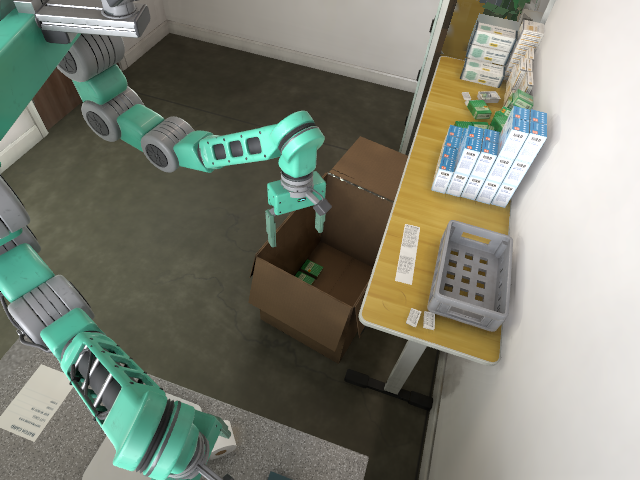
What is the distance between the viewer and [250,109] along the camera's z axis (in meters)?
3.048

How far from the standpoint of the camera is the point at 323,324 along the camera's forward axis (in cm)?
164.0

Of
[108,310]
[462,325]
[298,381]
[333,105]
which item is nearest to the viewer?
[462,325]

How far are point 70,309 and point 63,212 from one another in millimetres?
1924

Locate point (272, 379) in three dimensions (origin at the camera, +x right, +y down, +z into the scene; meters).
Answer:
(-0.205, 0.601, 1.871)

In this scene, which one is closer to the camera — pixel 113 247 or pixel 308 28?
pixel 113 247

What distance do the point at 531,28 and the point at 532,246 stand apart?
48.06 inches

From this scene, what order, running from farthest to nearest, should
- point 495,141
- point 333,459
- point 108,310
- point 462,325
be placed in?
1. point 108,310
2. point 495,141
3. point 462,325
4. point 333,459

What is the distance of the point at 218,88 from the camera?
3178mm

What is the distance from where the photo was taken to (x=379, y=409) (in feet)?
5.983

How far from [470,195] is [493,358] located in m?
0.611

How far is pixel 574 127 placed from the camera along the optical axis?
3.895 ft

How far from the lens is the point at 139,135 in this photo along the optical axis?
98.5cm

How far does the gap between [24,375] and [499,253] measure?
1342mm

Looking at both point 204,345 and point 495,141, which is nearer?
point 495,141

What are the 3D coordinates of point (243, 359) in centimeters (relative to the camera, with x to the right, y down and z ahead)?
(-33.8, 52.7, 191.7)

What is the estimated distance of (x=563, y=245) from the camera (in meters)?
1.021

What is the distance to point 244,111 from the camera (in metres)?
3.029

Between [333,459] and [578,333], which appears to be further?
[333,459]

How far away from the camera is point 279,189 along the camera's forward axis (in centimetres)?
85.4

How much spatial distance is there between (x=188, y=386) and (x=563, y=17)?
2101 mm

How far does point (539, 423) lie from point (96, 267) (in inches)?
79.82

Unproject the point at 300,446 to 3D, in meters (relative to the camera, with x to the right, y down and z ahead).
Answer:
(-0.044, 0.462, 0.972)
